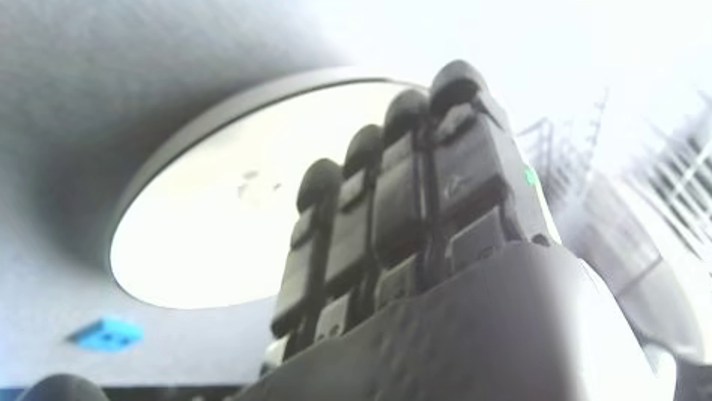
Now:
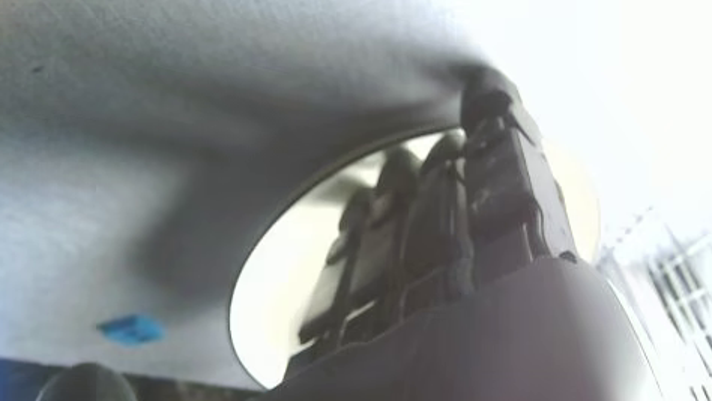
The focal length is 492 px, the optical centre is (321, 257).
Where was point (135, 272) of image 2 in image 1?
[61, 265]
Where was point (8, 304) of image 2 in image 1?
out of view
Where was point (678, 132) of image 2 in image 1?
out of view
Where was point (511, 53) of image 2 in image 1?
out of view
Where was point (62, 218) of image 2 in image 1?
out of view
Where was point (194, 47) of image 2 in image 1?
out of view
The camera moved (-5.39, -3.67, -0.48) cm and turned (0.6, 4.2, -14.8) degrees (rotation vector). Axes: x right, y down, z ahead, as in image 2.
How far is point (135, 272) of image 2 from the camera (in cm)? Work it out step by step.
Match in image 1: (61, 265)
Lens distortion: small
Without the rotation = (61, 265) rotated by (-0.6, -4.2, 14.8) degrees = (20, 196)
Shift in x = 20 − 135 = -115 px
Pixels from centre = 20 − 321 = -301 px
Depth = (focal length × move right − pixels from centre × move ahead) / shift = (492 × (-5.39) − (-301) × (-0.48)) / (-115) = (-2651.88 − 144.48) / (-115) = -2796.36 / (-115) = 24.3 cm
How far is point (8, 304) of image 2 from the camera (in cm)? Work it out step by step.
Match in image 1: out of view, so can't triangulate
Estimated depth ≈ 24.6 cm
